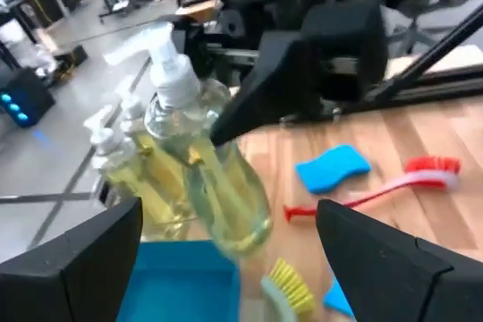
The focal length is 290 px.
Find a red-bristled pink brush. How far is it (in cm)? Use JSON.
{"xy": [431, 171], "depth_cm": 43.7}
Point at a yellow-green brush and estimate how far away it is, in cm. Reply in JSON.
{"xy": [285, 289], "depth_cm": 37.4}
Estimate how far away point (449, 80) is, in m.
0.589
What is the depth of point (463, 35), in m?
0.486
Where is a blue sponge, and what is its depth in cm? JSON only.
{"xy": [342, 162], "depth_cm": 52.4}
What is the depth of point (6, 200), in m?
2.222
